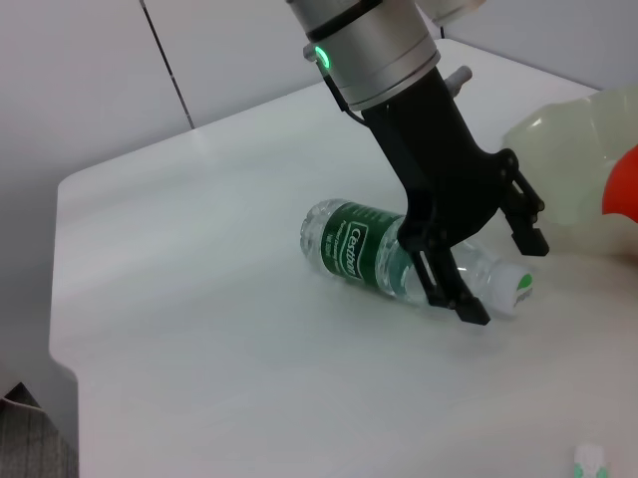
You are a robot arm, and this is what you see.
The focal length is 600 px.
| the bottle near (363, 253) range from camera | 17.1 inches |
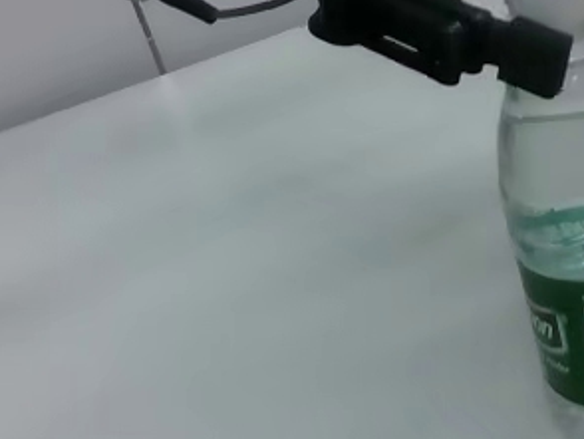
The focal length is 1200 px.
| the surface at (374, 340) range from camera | 20.4 inches |
